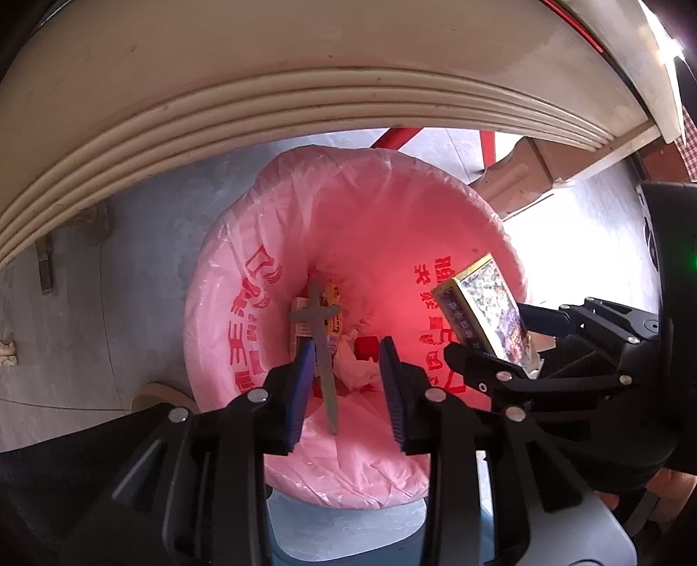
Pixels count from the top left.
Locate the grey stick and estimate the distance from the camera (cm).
(325, 348), 30 cm
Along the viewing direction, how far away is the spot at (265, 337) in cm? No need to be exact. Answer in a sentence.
The camera's distance to the spot at (265, 337) comes out to 27 cm.
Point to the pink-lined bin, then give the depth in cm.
(349, 209), 22 cm
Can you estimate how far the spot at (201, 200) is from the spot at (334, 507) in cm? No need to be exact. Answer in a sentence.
The straight-line distance between the spot at (334, 507) and the spot at (201, 200) is 48 cm.
